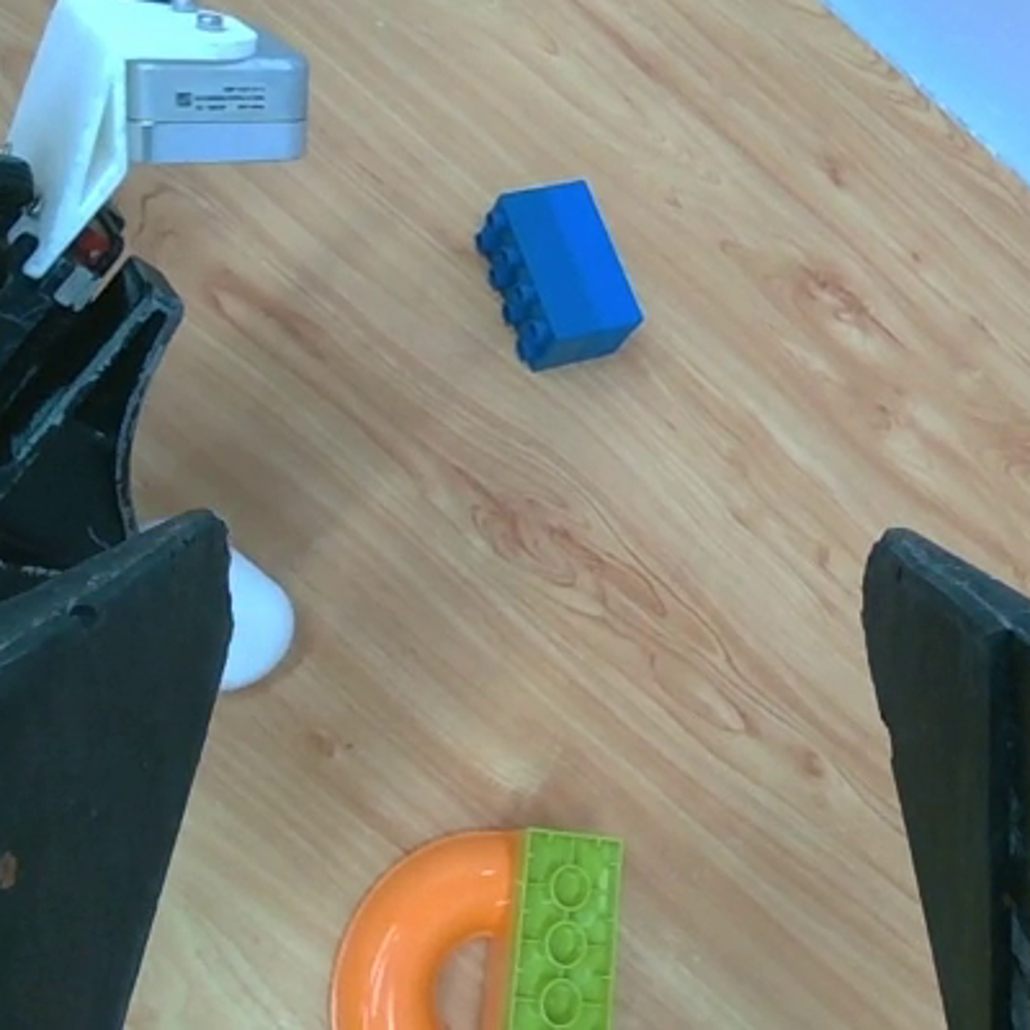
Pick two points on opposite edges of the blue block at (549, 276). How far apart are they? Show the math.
Physical size ~ 4.6 cm
Edge pixels: (503, 295), (613, 251)
Size in pixels = sqrt((613 - 503)**2 + (295 - 251)**2) = 118 px
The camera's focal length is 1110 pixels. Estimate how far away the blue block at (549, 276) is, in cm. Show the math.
Depth = focal length * physical size / size in pixels = 1110 * 4.6 / 118 = 43.3 cm
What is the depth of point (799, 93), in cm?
55.1
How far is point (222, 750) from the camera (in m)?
0.349
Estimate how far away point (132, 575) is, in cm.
12.1
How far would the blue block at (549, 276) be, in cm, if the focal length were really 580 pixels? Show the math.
Depth = focal length * physical size / size in pixels = 580 * 4.6 / 118 = 22.6 cm
